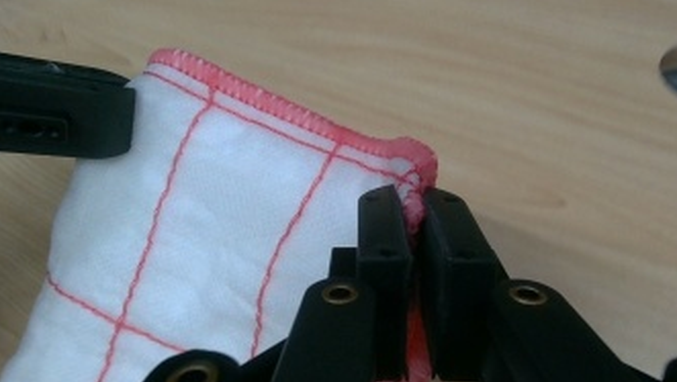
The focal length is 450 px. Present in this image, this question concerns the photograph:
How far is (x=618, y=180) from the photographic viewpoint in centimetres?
18.3

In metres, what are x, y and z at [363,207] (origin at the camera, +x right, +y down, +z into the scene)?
(0.005, 0.004, 0.094)

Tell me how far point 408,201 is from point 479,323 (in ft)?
0.112

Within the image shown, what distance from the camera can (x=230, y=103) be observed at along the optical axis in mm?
135

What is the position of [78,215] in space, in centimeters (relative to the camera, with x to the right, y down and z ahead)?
(-8.4, 0.8, 14.8)

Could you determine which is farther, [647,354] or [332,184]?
[647,354]

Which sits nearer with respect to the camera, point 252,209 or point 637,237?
point 252,209

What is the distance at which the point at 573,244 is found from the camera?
0.171 m

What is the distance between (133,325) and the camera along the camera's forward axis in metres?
0.137

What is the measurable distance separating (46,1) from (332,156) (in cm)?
37.2

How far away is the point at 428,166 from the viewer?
0.107 m

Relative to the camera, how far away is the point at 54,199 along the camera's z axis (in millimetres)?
241

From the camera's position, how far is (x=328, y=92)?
0.813 ft

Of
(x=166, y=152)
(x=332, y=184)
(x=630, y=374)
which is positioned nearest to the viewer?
(x=630, y=374)

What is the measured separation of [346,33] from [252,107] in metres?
0.162

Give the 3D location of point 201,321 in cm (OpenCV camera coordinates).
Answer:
(-4.0, 3.8, 12.9)

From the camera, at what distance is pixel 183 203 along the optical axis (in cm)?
13.5

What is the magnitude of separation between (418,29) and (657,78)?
0.129m

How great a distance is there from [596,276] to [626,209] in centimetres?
3.5

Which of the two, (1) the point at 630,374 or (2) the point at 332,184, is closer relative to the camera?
(1) the point at 630,374

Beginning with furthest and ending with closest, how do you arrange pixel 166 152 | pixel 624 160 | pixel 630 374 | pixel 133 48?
pixel 133 48, pixel 624 160, pixel 166 152, pixel 630 374

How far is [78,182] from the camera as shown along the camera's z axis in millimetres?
151

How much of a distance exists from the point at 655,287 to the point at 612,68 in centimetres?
11.9
